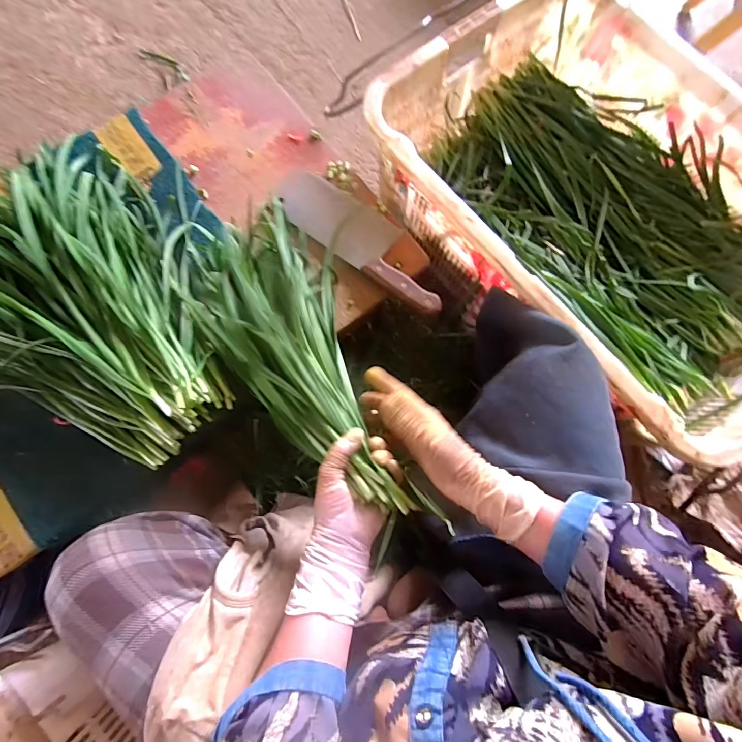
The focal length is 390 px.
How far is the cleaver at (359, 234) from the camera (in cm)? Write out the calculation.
Endpoints: (277, 194), (442, 304)
Actual size ~ 28.1 cm
Apparent size = sqrt((442 - 277)**2 + (304 - 194)**2) = 198 px
Depth = focal length * actual size / apparent size = 390 * 28.1 / 198 = 55.3 cm
